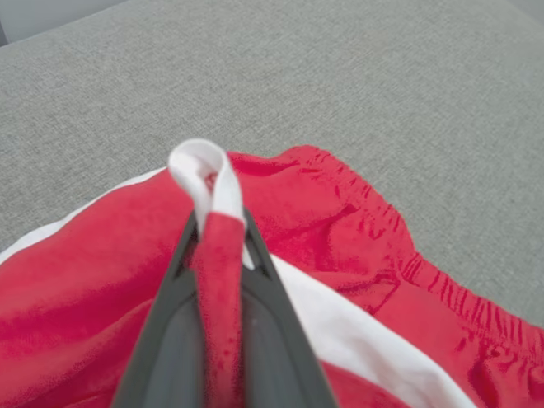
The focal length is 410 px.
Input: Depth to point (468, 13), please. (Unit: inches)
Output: 14.6 inches
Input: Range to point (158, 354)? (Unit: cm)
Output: 6.2 centimeters
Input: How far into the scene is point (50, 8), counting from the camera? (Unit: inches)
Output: 19.4 inches
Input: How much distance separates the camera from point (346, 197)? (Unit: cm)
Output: 16.6 centimeters
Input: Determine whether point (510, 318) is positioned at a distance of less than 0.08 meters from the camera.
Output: nope
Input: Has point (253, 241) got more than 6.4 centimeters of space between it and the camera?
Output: yep
